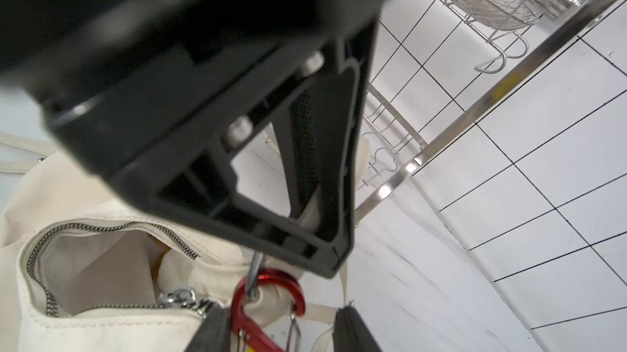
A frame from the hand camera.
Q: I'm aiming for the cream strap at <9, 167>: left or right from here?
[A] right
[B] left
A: B
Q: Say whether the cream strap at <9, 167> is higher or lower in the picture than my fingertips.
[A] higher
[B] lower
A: A
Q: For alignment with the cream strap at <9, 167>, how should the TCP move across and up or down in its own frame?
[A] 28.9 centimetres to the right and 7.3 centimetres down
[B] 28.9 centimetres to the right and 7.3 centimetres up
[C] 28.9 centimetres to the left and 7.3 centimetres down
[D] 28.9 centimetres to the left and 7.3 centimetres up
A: C
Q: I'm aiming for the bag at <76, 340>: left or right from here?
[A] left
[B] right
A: A
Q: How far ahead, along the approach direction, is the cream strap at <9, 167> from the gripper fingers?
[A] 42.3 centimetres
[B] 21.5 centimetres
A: B
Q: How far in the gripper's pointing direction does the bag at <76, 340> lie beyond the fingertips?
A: 1.9 centimetres
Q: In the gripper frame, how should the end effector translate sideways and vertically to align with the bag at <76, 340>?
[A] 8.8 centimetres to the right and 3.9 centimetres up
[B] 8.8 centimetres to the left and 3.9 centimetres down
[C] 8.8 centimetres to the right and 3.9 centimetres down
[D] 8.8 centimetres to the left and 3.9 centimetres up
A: B
